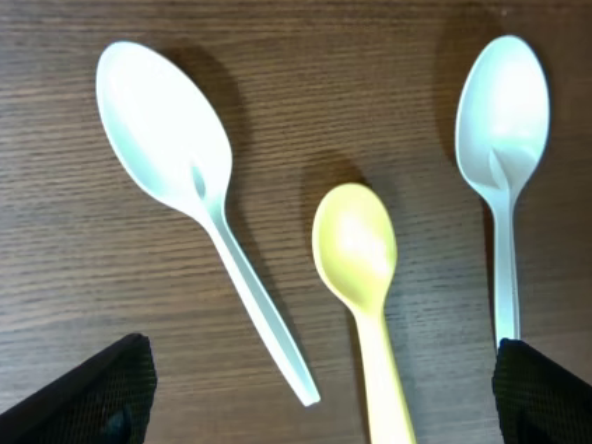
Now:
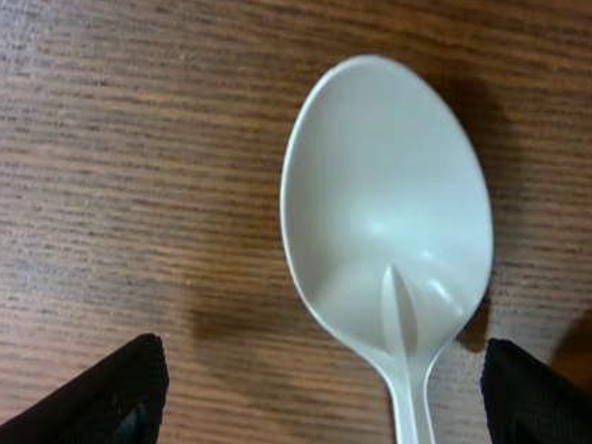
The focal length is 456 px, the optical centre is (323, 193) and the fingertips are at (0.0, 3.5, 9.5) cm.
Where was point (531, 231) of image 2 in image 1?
[256, 121]
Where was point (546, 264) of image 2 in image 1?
[273, 137]
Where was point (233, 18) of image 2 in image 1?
[60, 41]
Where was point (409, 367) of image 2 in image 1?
[205, 203]
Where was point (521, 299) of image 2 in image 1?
[269, 161]
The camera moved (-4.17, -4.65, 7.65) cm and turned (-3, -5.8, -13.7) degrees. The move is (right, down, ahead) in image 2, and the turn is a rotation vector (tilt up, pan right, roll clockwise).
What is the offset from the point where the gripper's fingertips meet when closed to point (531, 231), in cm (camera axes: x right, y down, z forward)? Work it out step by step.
In image 1: (256, 121)
Lens distortion: small
With the camera's turn undone = (256, 121) rotated by (3, 5.8, 13.7) degrees = (324, 89)
Disparity in x = 324 - 531 = -207 px
Pixels from centre = 324 - 323 = 1 px
Depth = (focal length * move right - pixels from centre * move ahead) / disparity = (456 * (-4.17) - 1 * 7.65) / (-207) = (-1901.52 - 7.65) / (-207) = -1909.17 / (-207) = 9.2 cm
Right of the camera = (x - centre x) * depth / focal length = (531 - 323) * 9.2 / 456 = 4.2 cm
Down from the camera = (y - centre y) * depth / focal length = (231 - 193) * 9.2 / 456 = 0.8 cm
From the fingertips = (right, down, depth) - fingertips = (4.2, 0.8, 9.2) - (0.0, 3.5, 9.5) = (4.2, -2.7, -0.3) cm
Between the fingers? no
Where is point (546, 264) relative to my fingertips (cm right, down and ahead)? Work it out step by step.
In image 1: (273, 137)
Lens distortion: small
With the camera's turn undone = (273, 137) rotated by (3, 5.8, 13.7) degrees = (336, 108)
Disparity in x = 336 - 546 = -210 px
Pixels from centre = 336 - 323 = 13 px
Depth = (focal length * move right - pixels from centre * move ahead) / disparity = (456 * (-4.17) - 13 * 7.65) / (-210) = (-1901.52 - 99.45) / (-210) = -2000.97 / (-210) = 9.5 cm
Right of the camera = (x - centre x) * depth / focal length = (546 - 323) * 9.5 / 456 = 4.6 cm
Down from the camera = (y - centre y) * depth / focal length = (264 - 193) * 9.5 / 456 = 1.5 cm
From the fingertips = (right, down, depth) - fingertips = (4.6, 1.5, 9.5) - (0.0, 3.5, 9.5) = (4.6, -2.0, 0.0) cm
Between the fingers? no
